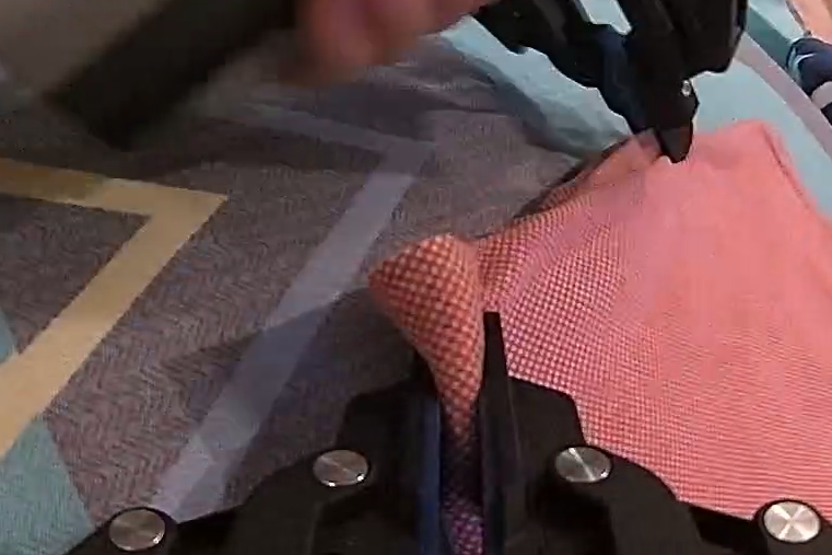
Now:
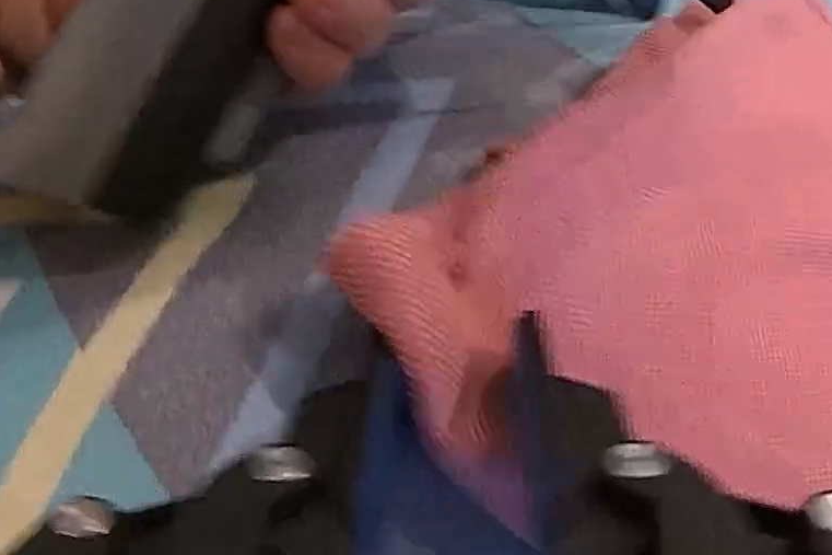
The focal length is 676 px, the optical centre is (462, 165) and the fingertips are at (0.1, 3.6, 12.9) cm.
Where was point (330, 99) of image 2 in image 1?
[303, 129]
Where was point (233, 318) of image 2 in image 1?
[185, 341]
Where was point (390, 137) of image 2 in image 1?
[360, 187]
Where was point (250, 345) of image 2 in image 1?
[202, 376]
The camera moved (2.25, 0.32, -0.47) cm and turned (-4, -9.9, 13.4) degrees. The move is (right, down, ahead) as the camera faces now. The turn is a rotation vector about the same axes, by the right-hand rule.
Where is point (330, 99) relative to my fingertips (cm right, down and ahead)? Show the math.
In image 1: (303, 129)
Lens distortion: small
With the camera's turn undone = (303, 129) rotated by (4, 9.9, -13.4) degrees = (412, 107)
Disparity in x = 412 − 330 = 82 px
Pixels from centre = 412 − 462 = -50 px
Depth = (focal length × move right − pixels from centre × move ahead) ÷ disparity = (676 × 2.25 − (-50) × (-0.47)) ÷ 82 = (1521 − 23.5) ÷ 82 = 1497.5 ÷ 82 = 18.3 cm
Right of the camera = (x − centre x) × depth ÷ focal length = (330 − 462) × 18.3 ÷ 676 = -3.6 cm
Down from the camera = (y − centre y) × depth ÷ focal length = (99 − 165) × 18.3 ÷ 676 = -1.8 cm
From the fingertips = (right, down, depth) − fingertips = (-3.6, -1.8, 18.3) − (0.1, 3.6, 12.9) = (-3.7, -5.4, 5.4) cm
Would closing now pinch that exact spot? no
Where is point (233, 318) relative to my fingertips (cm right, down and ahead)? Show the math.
In image 1: (185, 341)
Lens distortion: noticeable, but triangulation still works here
With the camera's turn undone = (185, 341) rotated by (4, 9.9, -13.4) degrees = (355, 327)
Disparity in x = 355 − 233 = 122 px
Pixels from centre = 355 − 462 = -107 px
Depth = (focal length × move right − pixels from centre × move ahead) ÷ disparity = (676 × 2.25 − (-107) × (-0.47)) ÷ 122 = (1521 − 50.29) ÷ 122 = 1470.71 ÷ 122 = 12.1 cm
Right of the camera ≈ -4.3 cm
Down from the camera ≈ 2.9 cm
From the fingertips = (right, down, depth) − fingertips = (-4.3, 2.9, 12.1) − (0.1, 3.6, 12.9) = (-4.4, -0.7, -0.8) cm
Would closing now pinch that exact spot? maybe
